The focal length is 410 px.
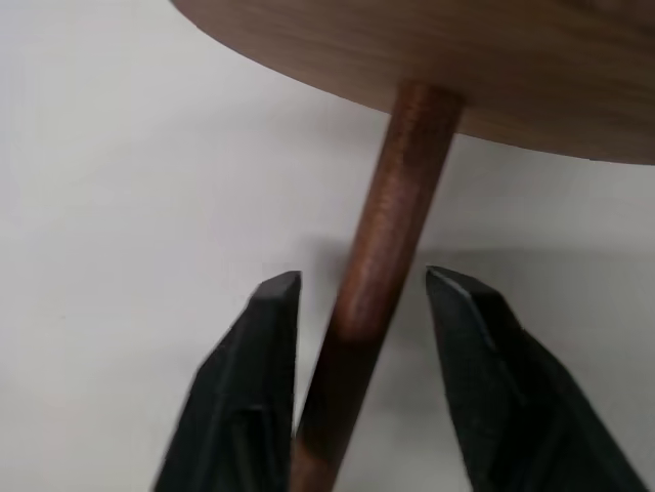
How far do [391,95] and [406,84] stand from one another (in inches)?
0.46

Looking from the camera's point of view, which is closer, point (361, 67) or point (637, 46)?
point (637, 46)

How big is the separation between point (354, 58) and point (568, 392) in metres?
0.067

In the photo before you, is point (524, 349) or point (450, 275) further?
point (450, 275)

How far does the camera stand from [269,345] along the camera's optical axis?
0.221ft

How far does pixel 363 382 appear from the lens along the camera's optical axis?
87 mm

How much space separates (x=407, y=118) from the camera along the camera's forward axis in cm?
7.9

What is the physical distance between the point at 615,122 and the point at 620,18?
3.3 cm

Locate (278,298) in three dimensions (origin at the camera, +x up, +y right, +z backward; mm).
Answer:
(-10, -8, -78)

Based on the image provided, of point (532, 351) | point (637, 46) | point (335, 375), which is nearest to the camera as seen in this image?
point (637, 46)

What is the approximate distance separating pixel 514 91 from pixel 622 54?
2.3 centimetres

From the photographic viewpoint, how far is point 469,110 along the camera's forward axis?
0.085 m

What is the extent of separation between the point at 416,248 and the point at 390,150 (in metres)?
0.020

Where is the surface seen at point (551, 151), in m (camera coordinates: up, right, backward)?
(0.023, 0.055, -0.095)

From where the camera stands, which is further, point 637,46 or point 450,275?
point 450,275

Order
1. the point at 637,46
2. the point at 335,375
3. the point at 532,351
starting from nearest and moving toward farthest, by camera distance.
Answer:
the point at 637,46, the point at 532,351, the point at 335,375

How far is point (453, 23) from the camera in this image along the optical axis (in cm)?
5.0

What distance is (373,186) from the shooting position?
0.083 m

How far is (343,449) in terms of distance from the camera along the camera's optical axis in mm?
93

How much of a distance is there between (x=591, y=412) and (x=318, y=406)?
5.1cm

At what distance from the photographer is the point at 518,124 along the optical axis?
0.277ft

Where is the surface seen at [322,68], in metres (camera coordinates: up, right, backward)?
(0.037, 0.000, -0.085)

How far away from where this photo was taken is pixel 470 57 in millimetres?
61
